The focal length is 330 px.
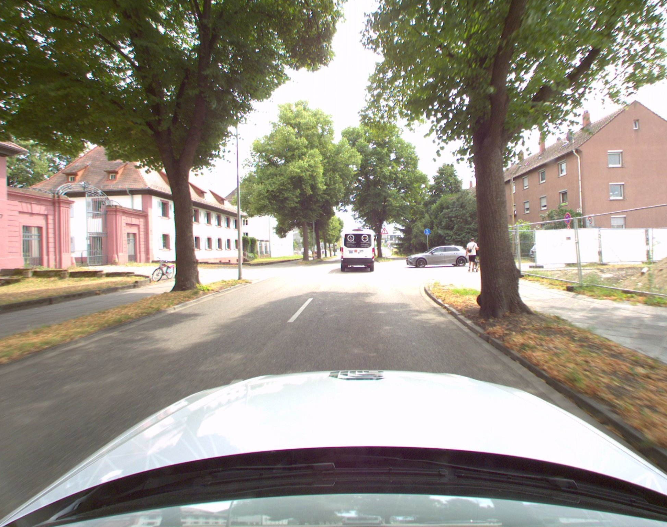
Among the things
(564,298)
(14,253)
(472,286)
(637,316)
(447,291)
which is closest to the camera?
(637,316)

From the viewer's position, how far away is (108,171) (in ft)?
98.0

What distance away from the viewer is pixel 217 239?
43557mm

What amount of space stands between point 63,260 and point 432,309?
918 inches

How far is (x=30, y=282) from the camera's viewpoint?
55.6ft

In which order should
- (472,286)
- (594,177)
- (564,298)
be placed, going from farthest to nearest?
(594,177), (472,286), (564,298)

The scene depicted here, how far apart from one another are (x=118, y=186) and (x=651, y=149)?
45478 mm

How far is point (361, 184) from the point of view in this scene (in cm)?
4610

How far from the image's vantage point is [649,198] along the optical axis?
26.2 meters

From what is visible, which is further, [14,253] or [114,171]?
[114,171]

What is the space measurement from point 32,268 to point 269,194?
16.3m

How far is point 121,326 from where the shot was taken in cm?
719

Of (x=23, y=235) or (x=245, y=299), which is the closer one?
(x=245, y=299)

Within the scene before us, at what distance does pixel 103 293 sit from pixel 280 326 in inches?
357

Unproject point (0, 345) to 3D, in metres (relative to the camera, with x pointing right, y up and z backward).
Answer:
(-5.40, -1.30, -5.84)

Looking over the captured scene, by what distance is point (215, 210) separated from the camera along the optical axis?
1669 inches

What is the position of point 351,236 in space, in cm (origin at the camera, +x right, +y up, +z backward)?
(104, 151, -1890)

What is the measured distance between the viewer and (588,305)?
6880mm

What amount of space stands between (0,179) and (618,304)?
25.9 m

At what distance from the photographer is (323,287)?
12.5 m

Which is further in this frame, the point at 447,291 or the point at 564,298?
the point at 447,291

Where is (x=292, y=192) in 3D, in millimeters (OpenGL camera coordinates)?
(-3652, 6447, -30314)

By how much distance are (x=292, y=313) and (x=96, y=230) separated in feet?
98.1
